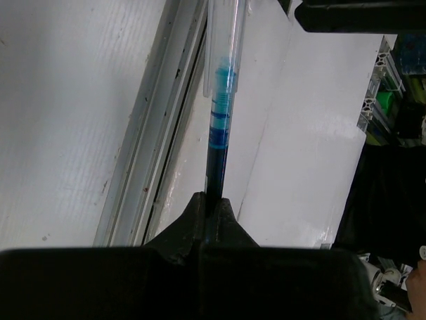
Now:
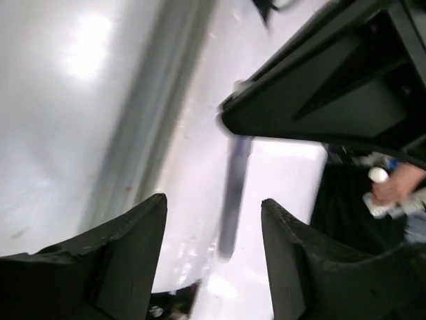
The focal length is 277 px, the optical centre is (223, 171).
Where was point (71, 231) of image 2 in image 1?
[91, 232]
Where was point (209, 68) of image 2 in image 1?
hidden
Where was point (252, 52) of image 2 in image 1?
[270, 40]
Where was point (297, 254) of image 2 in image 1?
on the gripper
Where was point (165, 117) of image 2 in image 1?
[176, 119]
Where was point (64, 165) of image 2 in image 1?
[79, 176]
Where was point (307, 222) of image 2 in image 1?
[343, 208]
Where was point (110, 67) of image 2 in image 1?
[114, 82]
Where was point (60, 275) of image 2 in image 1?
on the gripper
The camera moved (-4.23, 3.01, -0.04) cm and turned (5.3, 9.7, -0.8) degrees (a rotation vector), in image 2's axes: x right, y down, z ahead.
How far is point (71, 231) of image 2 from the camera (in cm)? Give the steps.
In image 1: (91, 232)
Lens distortion: small
Corrected for the turn = (91, 232) rotated by (-5.3, -9.7, 0.8) degrees = (22, 265)
Shift in x = 22 - 71 = -49 px
Pixels from centre = 22 - 223 = -201 px
Depth = (focal length * move right - pixels from centre * move ahead) / shift = (277 * (-4.23) - (-201) * (-0.04)) / (-49) = (-1171.71 - 8.04) / (-49) = -1179.75 / (-49) = 24.1 cm
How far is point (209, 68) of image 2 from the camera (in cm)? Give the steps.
In image 1: hidden, so can't triangulate
Depth ~ 33.9 cm
